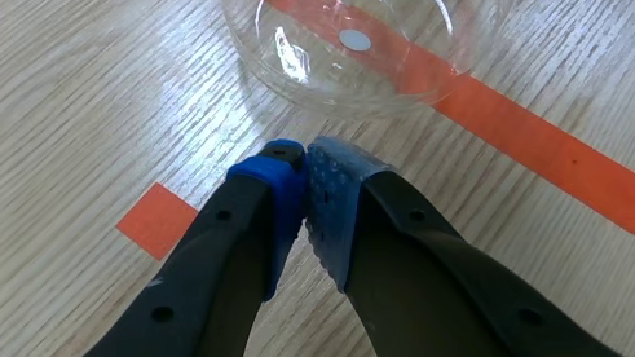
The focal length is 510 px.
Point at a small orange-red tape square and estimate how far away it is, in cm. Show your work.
Location: (159, 220)
Edges: (138, 245), (176, 196)
Span in the image = sqrt((176 - 138)^2 + (245 - 196)^2) = 62 px
Actual span: about 2.0 cm
Distance = focal length * actual span / span in the image = 510 * 2.0 / 62 = 16.5 cm
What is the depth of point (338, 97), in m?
0.182
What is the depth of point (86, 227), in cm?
16.7
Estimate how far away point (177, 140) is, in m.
0.179
